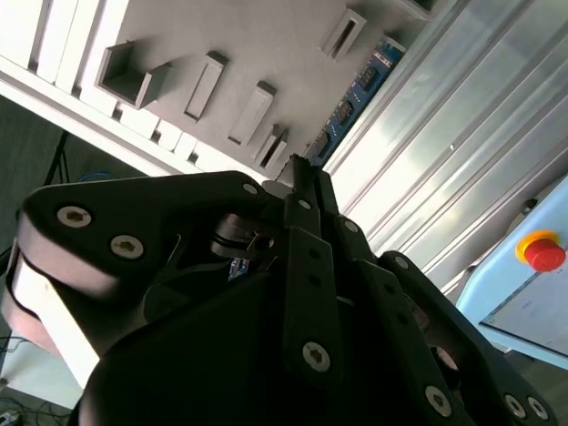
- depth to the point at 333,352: 2.8 in
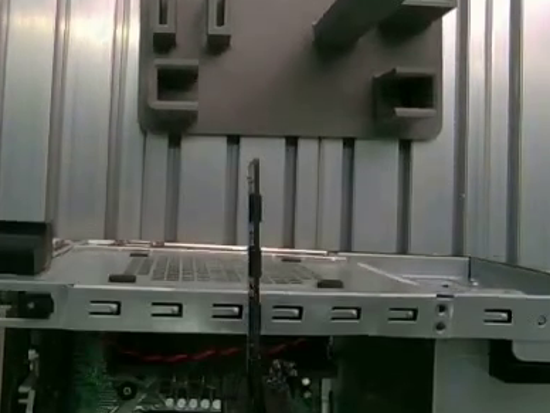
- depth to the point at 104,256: 11.5 in
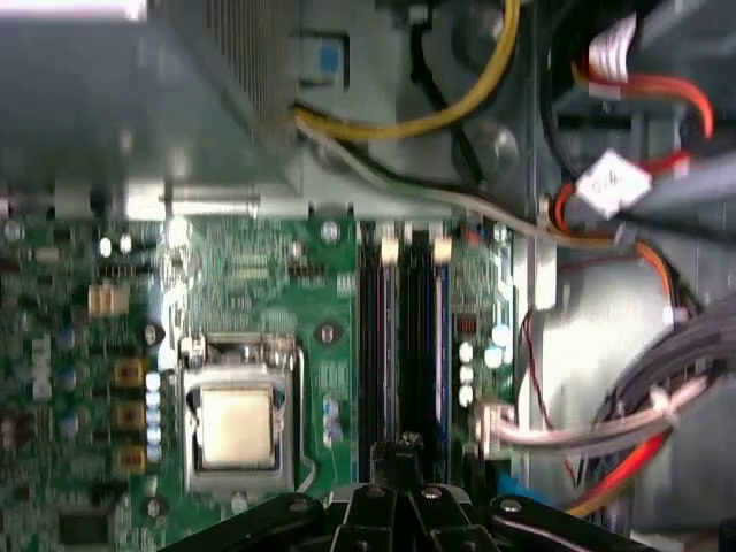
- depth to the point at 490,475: 7.1 in
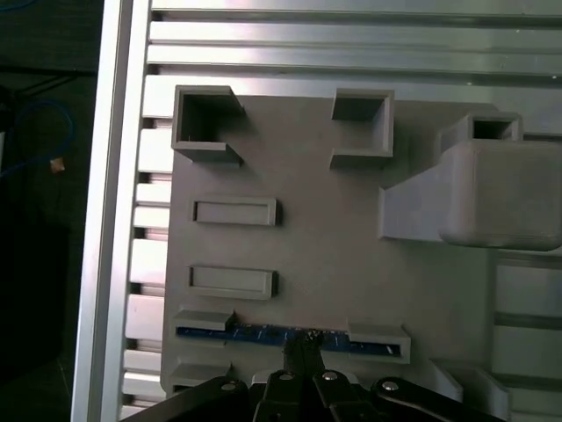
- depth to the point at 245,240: 9.2 in
